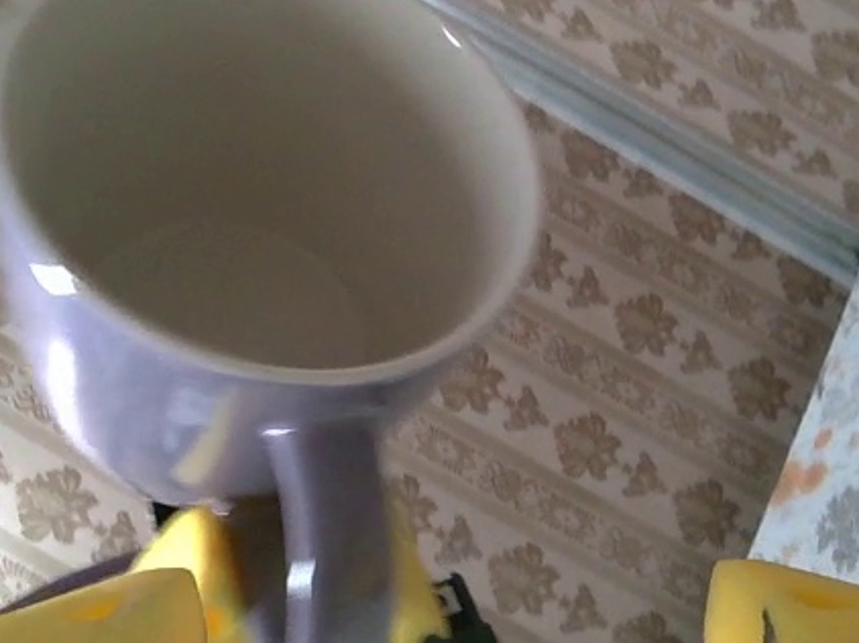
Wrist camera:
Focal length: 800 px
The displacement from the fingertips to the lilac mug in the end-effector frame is 0.042 metres left, 0.020 metres up and 0.103 metres forward.
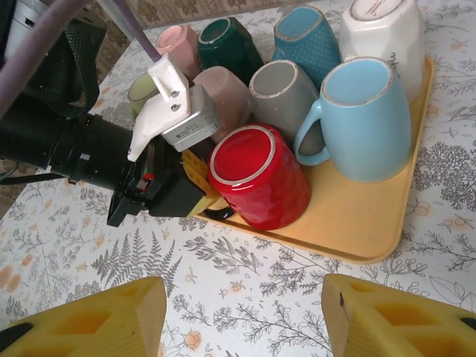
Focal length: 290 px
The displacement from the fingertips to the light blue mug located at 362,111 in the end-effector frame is 0.100 metres right, 0.022 metres up and 0.166 metres forward.
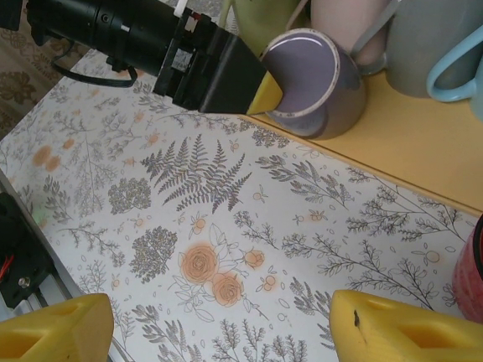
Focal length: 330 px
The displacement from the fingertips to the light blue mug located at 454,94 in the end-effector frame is 0.212 metres right, 0.021 metres up and 0.224 metres forward.
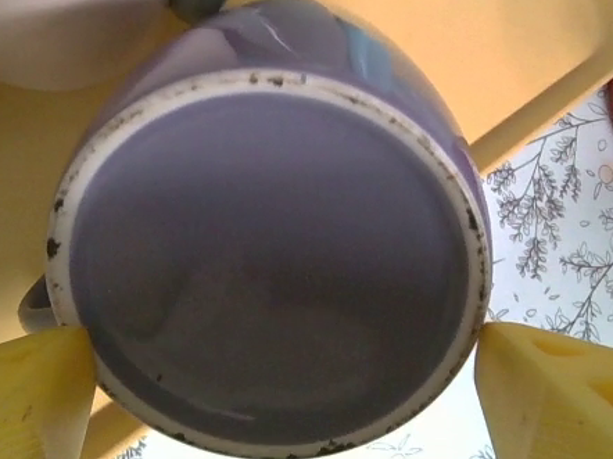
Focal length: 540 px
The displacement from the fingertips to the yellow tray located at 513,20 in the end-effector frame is 0.106 metres right, 0.019 metres up and 0.176 metres forward.
